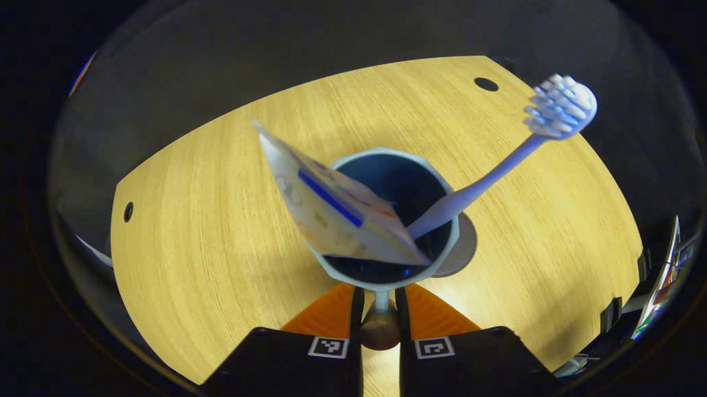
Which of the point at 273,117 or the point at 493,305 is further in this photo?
the point at 273,117

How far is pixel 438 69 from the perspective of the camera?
1.162 feet

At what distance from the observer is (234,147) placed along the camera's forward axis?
0.322 meters

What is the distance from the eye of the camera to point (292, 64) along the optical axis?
0.295 m

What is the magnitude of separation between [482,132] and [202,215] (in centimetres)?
46.2

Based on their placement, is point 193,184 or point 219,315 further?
point 193,184

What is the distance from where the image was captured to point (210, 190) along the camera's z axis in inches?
11.64

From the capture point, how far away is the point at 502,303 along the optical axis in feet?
0.598

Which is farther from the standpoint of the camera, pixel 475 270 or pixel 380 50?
pixel 380 50

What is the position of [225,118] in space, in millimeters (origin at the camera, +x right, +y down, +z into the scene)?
(-255, -170, 349)

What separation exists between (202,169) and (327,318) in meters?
0.358

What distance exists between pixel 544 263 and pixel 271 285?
1.140ft

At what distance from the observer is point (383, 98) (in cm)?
32.8

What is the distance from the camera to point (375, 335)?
88 millimetres

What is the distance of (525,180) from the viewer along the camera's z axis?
23.8cm

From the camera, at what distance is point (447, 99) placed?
0.319 metres

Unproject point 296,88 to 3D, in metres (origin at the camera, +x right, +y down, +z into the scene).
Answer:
(-0.114, -0.232, 0.355)

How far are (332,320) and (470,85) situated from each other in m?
0.466

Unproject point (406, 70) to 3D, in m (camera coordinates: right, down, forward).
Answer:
(0.099, -0.288, 0.356)

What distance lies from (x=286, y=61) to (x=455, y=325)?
415 millimetres

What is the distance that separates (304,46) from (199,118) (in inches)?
9.50
